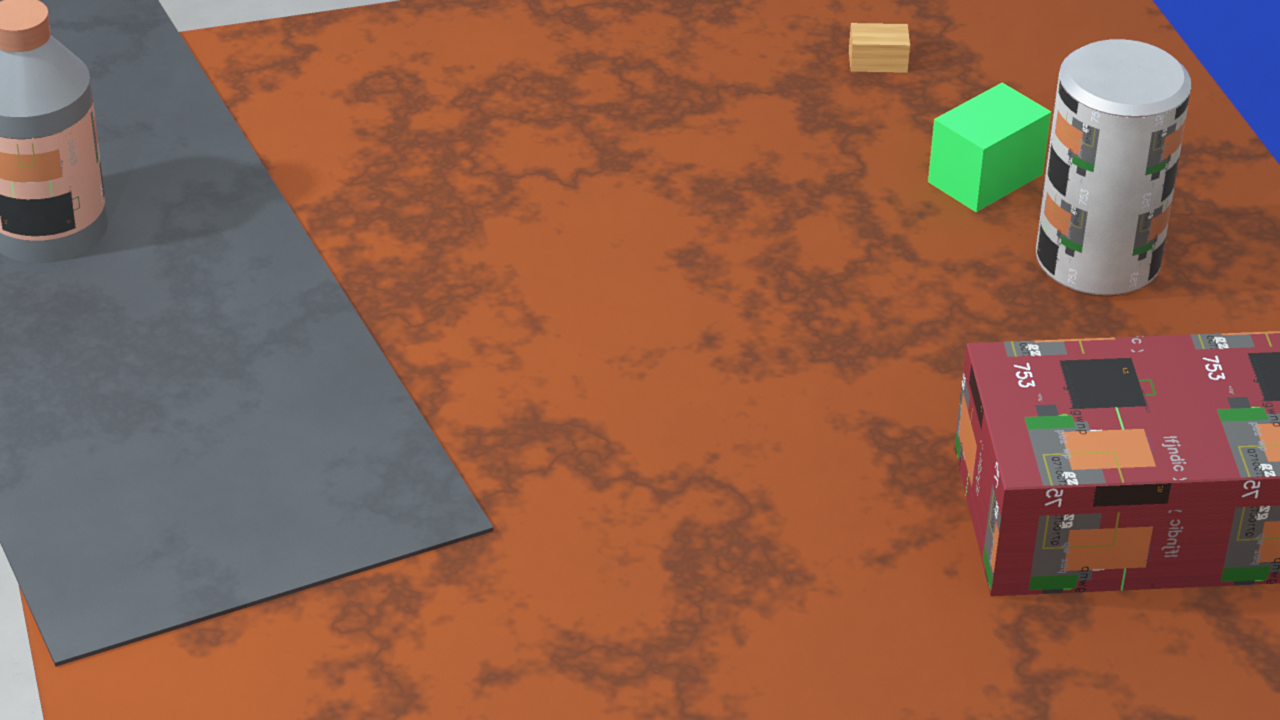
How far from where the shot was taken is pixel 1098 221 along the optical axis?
1495mm

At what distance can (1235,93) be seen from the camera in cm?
259.3

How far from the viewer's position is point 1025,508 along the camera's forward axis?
1.322m

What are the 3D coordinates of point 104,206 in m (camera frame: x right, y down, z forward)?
(-0.283, -0.081, 1.547)

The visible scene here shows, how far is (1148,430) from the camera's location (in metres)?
1.345

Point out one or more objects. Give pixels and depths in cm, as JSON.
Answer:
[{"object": "can", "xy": [1112, 166], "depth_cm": 147.2}]

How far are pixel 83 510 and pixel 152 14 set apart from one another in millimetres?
426

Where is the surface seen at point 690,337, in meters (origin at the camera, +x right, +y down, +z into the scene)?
(0.026, -0.012, 1.498)

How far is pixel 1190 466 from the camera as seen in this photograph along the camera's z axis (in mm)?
1327

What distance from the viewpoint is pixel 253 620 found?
1.337m

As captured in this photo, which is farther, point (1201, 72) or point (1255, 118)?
point (1255, 118)

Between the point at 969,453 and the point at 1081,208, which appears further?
the point at 1081,208

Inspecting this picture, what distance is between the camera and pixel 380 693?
1.304m

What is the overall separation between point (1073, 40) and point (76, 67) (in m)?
0.586

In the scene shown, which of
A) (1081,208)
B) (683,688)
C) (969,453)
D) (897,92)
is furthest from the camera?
(897,92)

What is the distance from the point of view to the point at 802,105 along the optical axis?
1.659 m

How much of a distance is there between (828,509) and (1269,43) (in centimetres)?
130.2

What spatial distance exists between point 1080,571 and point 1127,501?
1.81 inches
